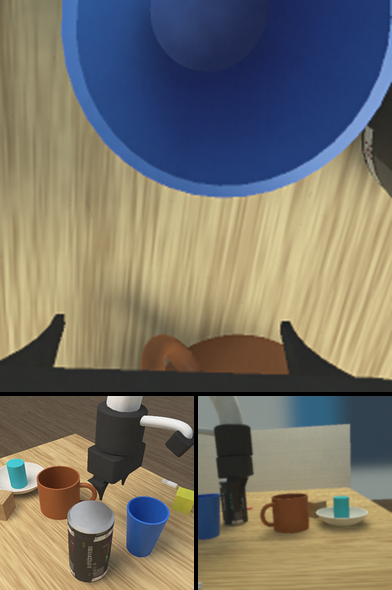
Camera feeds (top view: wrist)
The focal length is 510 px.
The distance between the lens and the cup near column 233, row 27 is 19 centimeters.
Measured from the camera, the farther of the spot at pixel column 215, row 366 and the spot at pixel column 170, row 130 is the spot at pixel column 215, row 366.
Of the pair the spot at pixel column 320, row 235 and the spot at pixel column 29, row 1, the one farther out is the spot at pixel column 320, row 235.
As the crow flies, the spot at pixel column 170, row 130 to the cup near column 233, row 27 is 7 centimeters.
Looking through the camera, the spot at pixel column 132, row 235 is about 23 centimeters away.
